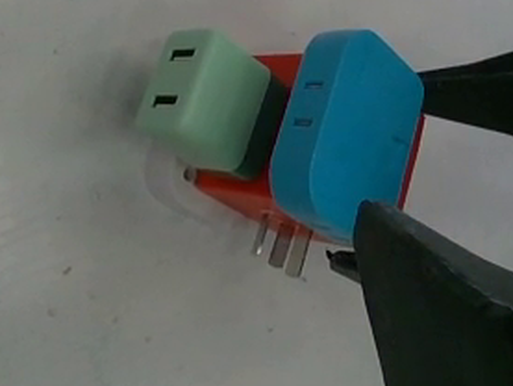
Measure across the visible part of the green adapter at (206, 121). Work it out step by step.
Physical span ≈ 4.7 cm
Edges: (188, 168), (237, 45)
Span in pixels = sqrt((237 - 188)^2 + (168 - 45)^2) = 132 px
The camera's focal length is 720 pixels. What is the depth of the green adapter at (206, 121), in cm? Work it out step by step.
Distance from the camera = focal length * physical span / span in pixels = 720 * 4.7 / 132 = 25.6 cm
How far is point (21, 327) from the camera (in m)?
0.25
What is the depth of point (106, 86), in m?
0.28
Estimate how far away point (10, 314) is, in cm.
25.1
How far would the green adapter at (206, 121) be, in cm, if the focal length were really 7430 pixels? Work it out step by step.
Distance from the camera = focal length * physical span / span in pixels = 7430 * 4.7 / 132 = 264.6 cm
